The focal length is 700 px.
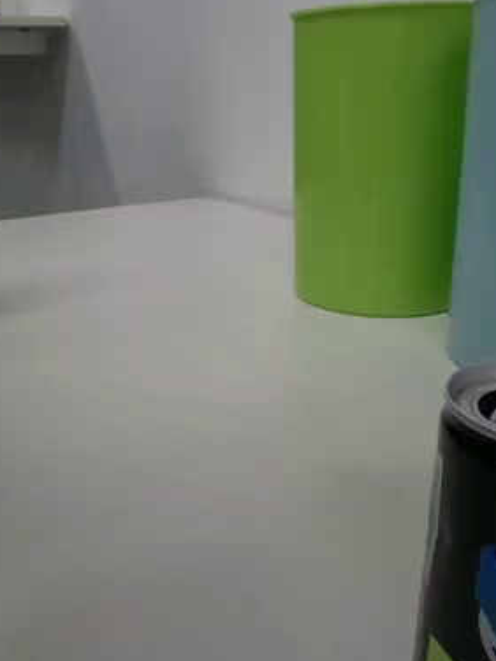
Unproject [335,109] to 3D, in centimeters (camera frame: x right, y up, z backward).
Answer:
(6.3, 16.0, -51.7)

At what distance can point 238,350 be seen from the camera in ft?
1.626

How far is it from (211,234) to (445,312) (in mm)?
384

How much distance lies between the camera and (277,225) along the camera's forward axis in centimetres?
91.0

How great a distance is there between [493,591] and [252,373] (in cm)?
32.8

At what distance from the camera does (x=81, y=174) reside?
5.288 feet

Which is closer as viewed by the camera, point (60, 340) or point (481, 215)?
point (481, 215)

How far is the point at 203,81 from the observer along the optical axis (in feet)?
3.535

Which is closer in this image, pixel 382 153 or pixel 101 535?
pixel 101 535

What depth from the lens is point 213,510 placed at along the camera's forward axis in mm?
306

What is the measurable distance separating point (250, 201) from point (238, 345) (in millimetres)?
563

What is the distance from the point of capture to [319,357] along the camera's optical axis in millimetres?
479

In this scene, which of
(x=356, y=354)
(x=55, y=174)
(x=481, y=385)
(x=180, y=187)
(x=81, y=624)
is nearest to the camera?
(x=481, y=385)

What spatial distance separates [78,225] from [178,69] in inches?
14.28

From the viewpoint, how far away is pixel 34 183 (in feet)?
6.404

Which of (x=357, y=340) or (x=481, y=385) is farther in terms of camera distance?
(x=357, y=340)

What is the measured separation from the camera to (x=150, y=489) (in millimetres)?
323

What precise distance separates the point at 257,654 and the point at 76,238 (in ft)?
2.334

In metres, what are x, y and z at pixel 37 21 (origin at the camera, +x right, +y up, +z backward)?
(-0.463, 0.678, -1.543)

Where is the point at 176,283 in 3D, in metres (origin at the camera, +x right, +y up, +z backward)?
(-0.068, 0.044, -0.662)

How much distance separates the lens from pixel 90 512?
30.5 centimetres

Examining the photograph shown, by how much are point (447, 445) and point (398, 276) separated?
0.385 metres

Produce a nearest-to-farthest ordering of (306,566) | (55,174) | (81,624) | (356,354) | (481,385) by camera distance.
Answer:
(481,385), (81,624), (306,566), (356,354), (55,174)
